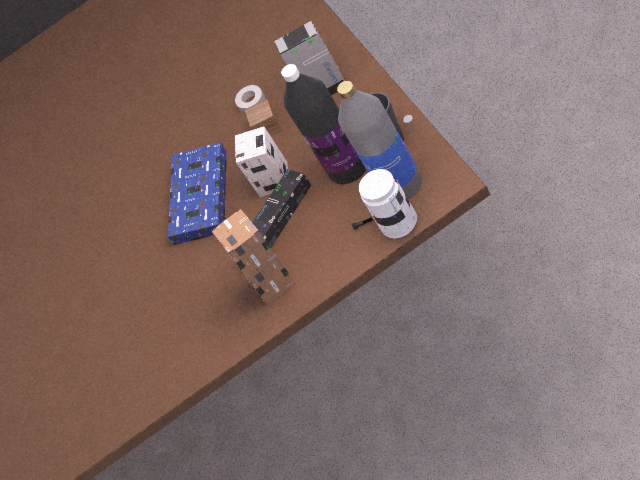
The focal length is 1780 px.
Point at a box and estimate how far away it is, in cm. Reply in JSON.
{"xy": [310, 56], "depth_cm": 360.5}
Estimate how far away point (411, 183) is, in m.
3.442
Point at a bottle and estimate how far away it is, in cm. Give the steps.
Pixel: (376, 137)
Edge pixels: (356, 152), (395, 128)
Apparent size = sqrt((395 - 356)^2 + (152 - 128)^2) = 46 px
Actual size: about 8.7 cm
Distance from the camera = focal length * actual size / apparent size = 1780 * 8.7 / 46 = 336.7 cm
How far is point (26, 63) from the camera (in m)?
4.129
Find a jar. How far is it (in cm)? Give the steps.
Pixel: (387, 203)
Edge pixels: (371, 213), (404, 194)
Apparent size = sqrt((404 - 371)^2 + (213 - 194)^2) = 38 px
Actual size: about 7.2 cm
Distance from the camera = focal length * actual size / apparent size = 1780 * 7.2 / 38 = 337.3 cm
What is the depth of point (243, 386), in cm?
457.8
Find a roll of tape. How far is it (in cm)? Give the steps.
Pixel: (246, 95)
Edge pixels: (237, 104), (260, 89)
Apparent size = sqrt((260 - 237)^2 + (104 - 89)^2) = 27 px
Actual size: about 5.9 cm
Distance from the camera = focal length * actual size / apparent size = 1780 * 5.9 / 27 = 389.0 cm
